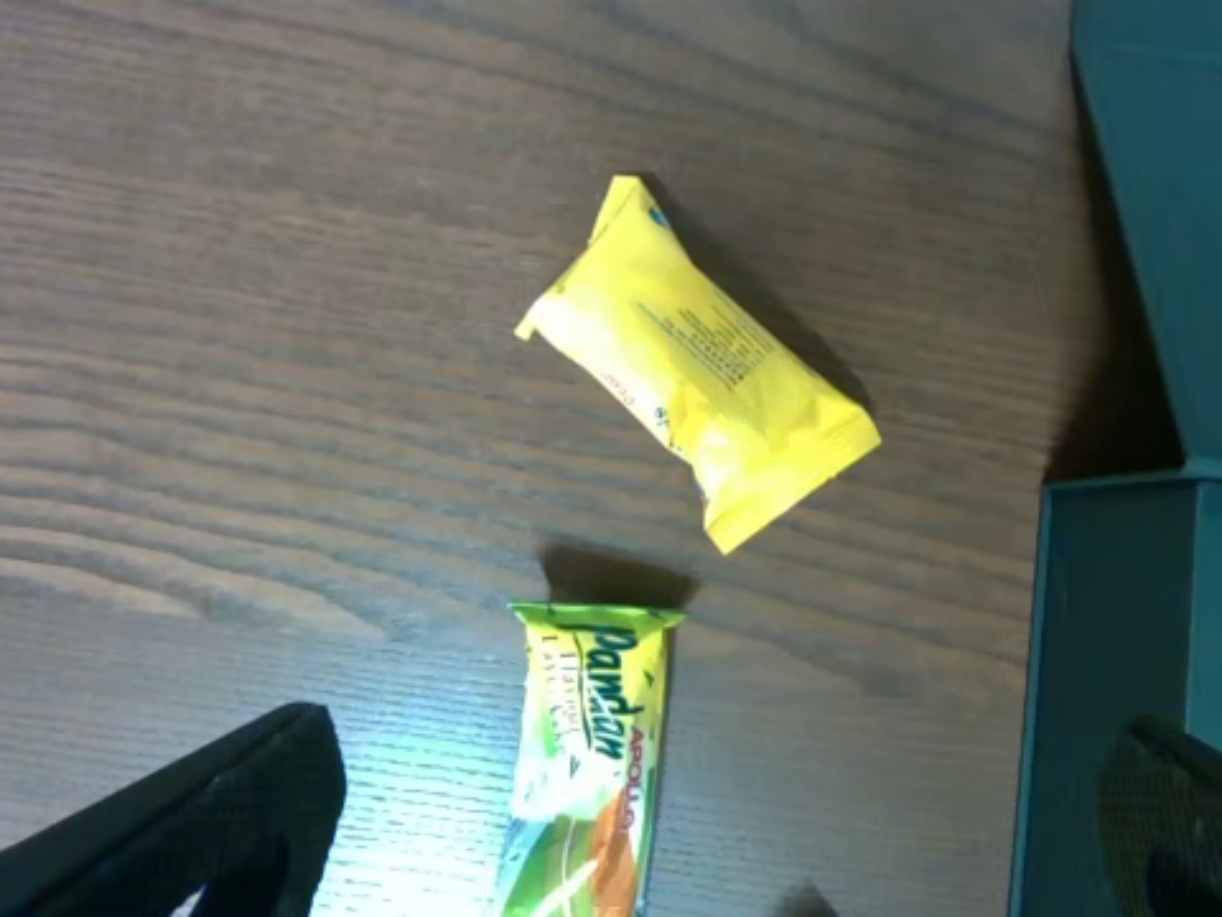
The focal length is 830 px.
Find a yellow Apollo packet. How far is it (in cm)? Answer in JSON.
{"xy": [637, 317], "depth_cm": 25.4}
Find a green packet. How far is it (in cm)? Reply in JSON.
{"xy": [574, 862], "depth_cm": 25.1}
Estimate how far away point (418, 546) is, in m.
0.276
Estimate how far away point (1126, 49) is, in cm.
30.6
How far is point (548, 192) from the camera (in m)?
0.286
